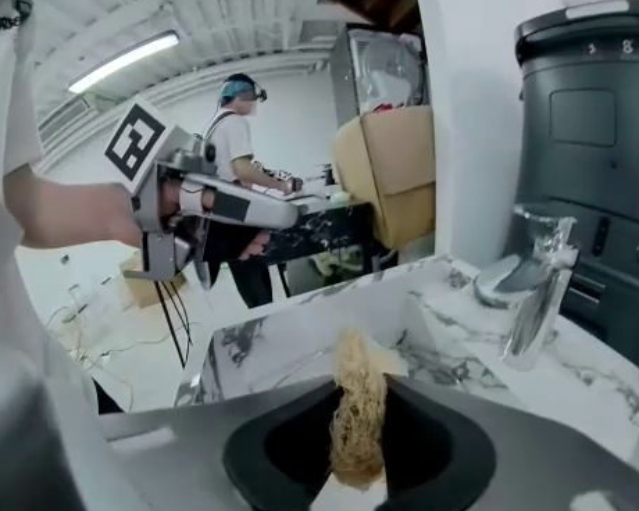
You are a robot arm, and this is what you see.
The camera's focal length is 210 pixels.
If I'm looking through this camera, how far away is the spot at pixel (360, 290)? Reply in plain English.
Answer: The spot at pixel (360, 290) is at a depth of 32.1 centimeters.
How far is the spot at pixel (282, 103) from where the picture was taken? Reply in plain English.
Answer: From the lens, the spot at pixel (282, 103) is about 269.3 centimeters away.
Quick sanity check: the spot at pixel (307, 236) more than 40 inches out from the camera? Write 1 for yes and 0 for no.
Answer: 0
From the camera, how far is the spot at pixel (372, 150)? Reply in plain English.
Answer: The spot at pixel (372, 150) is at a depth of 60.4 centimeters.
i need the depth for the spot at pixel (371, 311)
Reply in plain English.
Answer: Looking through the camera, the spot at pixel (371, 311) is about 34.1 centimeters away.
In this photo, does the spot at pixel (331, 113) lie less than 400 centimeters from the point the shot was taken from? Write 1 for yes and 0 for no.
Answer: 1
